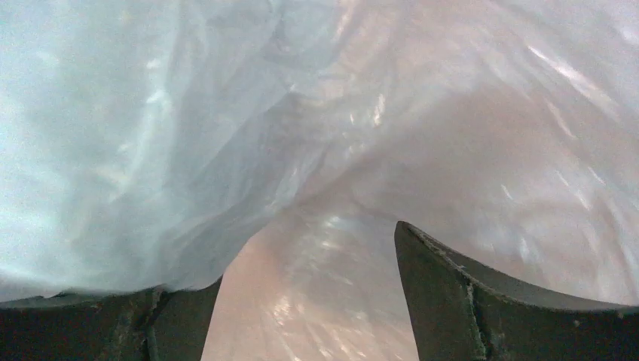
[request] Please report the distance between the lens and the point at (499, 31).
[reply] about 18.4cm
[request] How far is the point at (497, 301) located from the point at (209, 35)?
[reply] about 14.6cm
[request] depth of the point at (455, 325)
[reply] about 8.7cm
